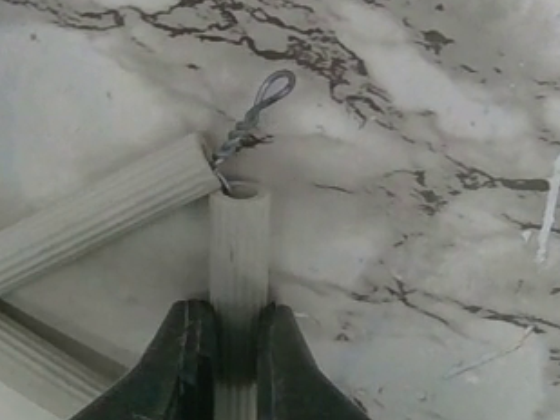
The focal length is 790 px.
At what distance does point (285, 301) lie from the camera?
151 mm

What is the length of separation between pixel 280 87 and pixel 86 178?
38mm

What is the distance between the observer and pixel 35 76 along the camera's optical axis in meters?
0.133

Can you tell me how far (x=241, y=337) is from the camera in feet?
0.423

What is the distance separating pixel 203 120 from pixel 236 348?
0.040m

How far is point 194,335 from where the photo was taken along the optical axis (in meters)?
0.123

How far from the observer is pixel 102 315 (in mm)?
151

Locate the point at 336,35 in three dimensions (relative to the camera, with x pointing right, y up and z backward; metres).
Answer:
(0.009, 0.029, -0.132)

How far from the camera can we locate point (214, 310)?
5.70 inches

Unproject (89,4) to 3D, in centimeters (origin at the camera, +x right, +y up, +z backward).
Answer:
(-3.1, 3.4, -12.9)

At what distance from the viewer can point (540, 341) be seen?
15.5 centimetres

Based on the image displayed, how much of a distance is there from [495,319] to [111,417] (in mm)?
89

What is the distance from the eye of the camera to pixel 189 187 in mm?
137

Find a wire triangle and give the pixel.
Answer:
(77, 236)

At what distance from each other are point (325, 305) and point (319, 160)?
29 millimetres
